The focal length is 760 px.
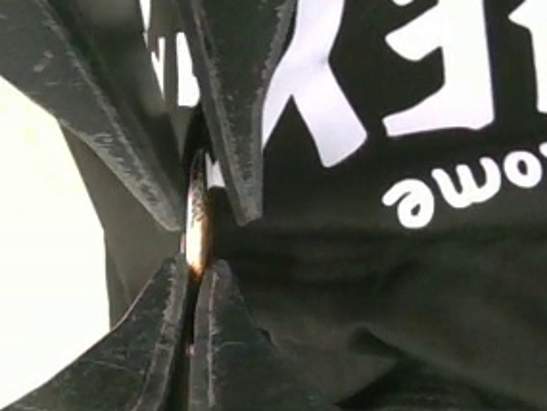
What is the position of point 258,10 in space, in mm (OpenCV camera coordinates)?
(-2, -25, 96)

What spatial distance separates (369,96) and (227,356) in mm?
117

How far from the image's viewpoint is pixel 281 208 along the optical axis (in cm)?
20.0

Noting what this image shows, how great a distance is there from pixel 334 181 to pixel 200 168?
2.25 inches

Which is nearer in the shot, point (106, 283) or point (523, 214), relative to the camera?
point (523, 214)

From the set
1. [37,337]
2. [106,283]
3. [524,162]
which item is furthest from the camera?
[37,337]

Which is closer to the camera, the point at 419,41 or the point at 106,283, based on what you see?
the point at 419,41

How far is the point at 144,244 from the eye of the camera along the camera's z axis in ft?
0.80

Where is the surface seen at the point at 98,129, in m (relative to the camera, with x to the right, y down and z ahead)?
(-0.027, -0.012, 0.114)

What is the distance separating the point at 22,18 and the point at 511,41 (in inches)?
5.27

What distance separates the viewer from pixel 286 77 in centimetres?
20.0

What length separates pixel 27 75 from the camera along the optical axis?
0.328 feet

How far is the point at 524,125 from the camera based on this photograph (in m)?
0.19

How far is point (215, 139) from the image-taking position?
0.13 meters

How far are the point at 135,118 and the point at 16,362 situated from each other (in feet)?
0.75

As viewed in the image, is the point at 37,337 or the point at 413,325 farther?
the point at 37,337

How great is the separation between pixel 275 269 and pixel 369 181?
0.114 ft

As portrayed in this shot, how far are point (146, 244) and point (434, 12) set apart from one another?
0.11 m

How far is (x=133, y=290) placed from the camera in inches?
9.67

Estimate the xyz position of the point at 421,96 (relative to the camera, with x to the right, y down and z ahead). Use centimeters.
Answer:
(3.7, -2.8, 19.5)

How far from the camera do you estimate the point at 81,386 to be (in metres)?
0.09

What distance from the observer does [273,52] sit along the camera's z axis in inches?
4.23

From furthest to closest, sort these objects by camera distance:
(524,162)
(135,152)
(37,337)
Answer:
(37,337)
(524,162)
(135,152)
